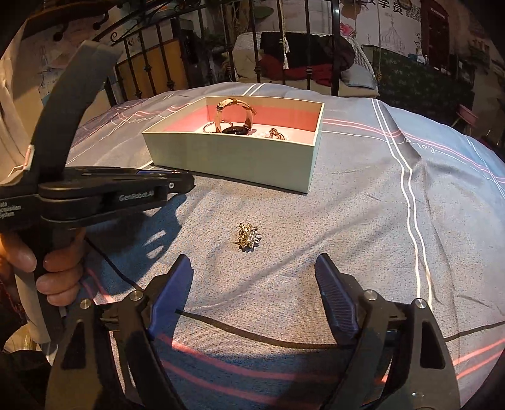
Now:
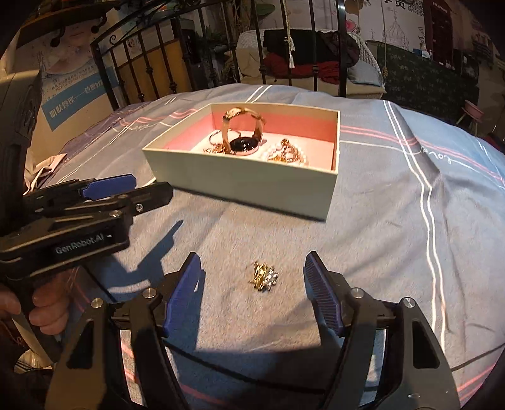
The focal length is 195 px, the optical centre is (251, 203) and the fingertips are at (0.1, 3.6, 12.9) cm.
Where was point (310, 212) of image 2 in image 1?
[292, 186]
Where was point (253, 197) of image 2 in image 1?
[241, 173]
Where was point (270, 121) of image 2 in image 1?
[261, 113]
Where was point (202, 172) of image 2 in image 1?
[196, 150]
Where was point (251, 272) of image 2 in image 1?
[236, 234]
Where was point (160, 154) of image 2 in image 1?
[159, 136]
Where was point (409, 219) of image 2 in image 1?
[389, 194]
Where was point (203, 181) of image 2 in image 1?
[196, 161]
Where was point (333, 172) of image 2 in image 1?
[311, 144]
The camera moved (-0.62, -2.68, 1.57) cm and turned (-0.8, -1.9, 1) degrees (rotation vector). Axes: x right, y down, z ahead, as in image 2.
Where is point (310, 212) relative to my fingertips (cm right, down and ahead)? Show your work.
Match in image 1: (292, 186)
Lens distortion: small
With the camera's turn undone = (292, 186) rotated by (0.8, 1.9, -1) degrees = (299, 182)
Parallax in y = 182 - 212 = -30 px
Pixels from centre = 182 - 203 = -21 px
Depth = (focal length * move down - pixels from centre * move ahead) / parallax = (195 * (-2.68) - (-21) * 1.57) / (-30) = (-522.6 - (-32.97)) / (-30) = -489.63 / (-30) = 16.3 cm
Right of the camera = (x - centre x) * depth / focal length = (310 - 251) * 16.3 / 195 = 4.9 cm
Down from the camera = (y - centre y) * depth / focal length = (212 - 203) * 16.3 / 195 = 0.8 cm
Offset = (right, down, depth) - fingertips = (4.9, 0.8, 16.3) - (0.1, 3.6, 12.9) = (4.8, -2.8, 3.4) cm
If I closed now, would that point be between the fingertips? no
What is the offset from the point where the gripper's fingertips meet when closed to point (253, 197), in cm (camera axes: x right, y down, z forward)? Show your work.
Match in image 1: (241, 173)
Lens distortion: small
With the camera's turn undone = (241, 173) rotated by (0.8, 1.9, -1) degrees = (247, 170)
Parallax in y = 170 - 197 = -27 px
Pixels from centre = 170 - 203 = -33 px
Depth = (focal length * move down - pixels from centre * move ahead) / parallax = (195 * (-2.68) - (-33) * 1.57) / (-27) = (-522.6 - (-51.81)) / (-27) = -470.79 / (-27) = 17.4 cm
Right of the camera = (x - centre x) * depth / focal length = (253 - 251) * 17.4 / 195 = 0.2 cm
Down from the camera = (y - centre y) * depth / focal length = (197 - 203) * 17.4 / 195 = -0.5 cm
Offset = (right, down, depth) - fingertips = (0.2, -0.5, 17.4) - (0.1, 3.6, 12.9) = (0.1, -4.1, 4.5) cm
If I closed now, would that point be between the fingertips? no
